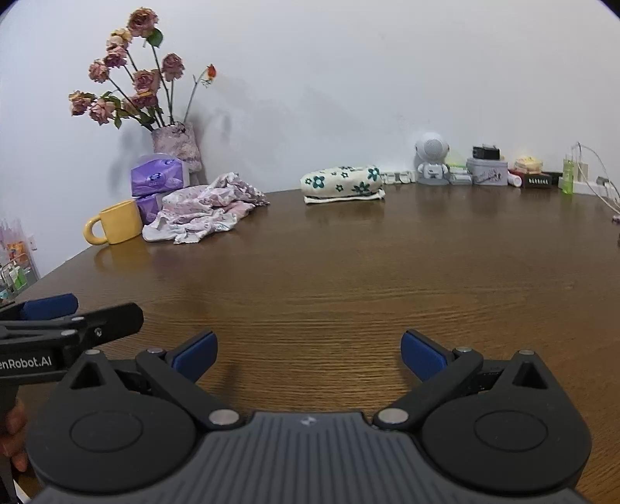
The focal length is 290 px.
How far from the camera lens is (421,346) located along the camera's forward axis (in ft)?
0.360

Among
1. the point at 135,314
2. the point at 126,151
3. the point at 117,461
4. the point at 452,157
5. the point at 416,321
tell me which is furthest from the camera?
the point at 126,151

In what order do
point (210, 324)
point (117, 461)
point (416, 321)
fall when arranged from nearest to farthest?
1. point (117, 461)
2. point (416, 321)
3. point (210, 324)

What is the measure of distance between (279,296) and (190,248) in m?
0.232

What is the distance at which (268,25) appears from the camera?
59.2cm

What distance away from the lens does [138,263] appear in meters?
0.392

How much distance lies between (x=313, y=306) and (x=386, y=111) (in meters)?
0.635

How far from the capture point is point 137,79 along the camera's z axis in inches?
19.79

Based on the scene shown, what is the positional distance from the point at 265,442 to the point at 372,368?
0.422 ft

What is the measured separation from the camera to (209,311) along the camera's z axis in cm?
24.6

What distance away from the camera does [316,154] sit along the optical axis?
73.8cm

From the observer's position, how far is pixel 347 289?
0.831ft

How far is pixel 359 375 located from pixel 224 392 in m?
0.081

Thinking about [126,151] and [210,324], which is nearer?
[210,324]

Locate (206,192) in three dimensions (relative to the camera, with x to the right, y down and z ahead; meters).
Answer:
(-0.222, -0.150, 0.581)

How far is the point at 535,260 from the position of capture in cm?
24.6

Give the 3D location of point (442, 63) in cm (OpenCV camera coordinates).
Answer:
(34.9, -52.4, 57.2)

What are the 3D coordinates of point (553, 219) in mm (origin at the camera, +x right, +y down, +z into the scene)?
(408, -72, 353)

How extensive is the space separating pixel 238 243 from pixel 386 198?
0.311 meters

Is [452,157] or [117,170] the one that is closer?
[452,157]

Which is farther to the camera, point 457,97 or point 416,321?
point 457,97

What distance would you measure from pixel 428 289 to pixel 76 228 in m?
1.382

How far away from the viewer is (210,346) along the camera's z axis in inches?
4.87
